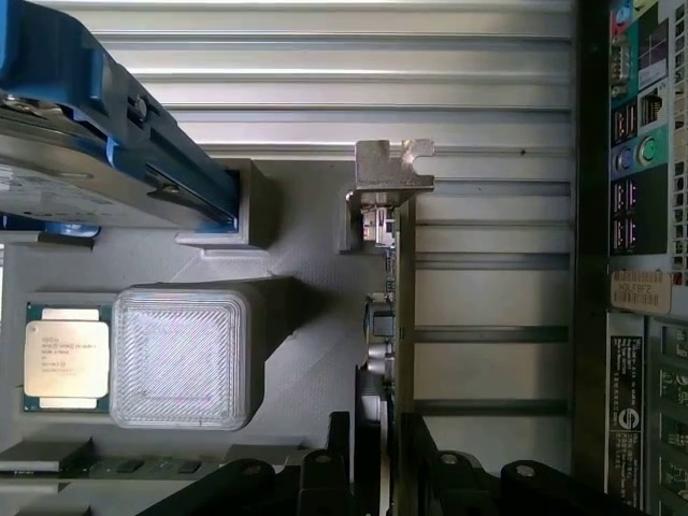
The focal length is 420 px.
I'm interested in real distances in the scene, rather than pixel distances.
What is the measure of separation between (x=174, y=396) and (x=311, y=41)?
21.3cm

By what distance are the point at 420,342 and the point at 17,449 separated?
21.2 centimetres

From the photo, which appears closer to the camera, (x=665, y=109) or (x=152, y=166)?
(x=152, y=166)

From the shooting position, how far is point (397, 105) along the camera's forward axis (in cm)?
23.2

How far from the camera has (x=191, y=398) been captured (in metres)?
0.081

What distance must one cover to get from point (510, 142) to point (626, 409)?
0.487 ft

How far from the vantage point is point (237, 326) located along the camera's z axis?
0.270 feet

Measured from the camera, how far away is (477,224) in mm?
231

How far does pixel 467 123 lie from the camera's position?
0.232 meters

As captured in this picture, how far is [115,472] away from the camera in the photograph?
0.200m

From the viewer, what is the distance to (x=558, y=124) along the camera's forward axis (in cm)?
23.2

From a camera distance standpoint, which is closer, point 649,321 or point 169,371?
point 169,371

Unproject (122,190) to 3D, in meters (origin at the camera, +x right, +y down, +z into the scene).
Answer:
(-0.070, -0.023, 0.133)

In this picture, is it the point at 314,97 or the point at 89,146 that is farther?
the point at 314,97

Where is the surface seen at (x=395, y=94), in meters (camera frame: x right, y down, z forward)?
(0.029, -0.093, 0.233)

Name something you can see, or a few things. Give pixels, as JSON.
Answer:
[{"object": "thin green circuit-board gpu", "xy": [406, 300]}]

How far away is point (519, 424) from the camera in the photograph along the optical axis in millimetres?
228

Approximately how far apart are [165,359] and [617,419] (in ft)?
0.718
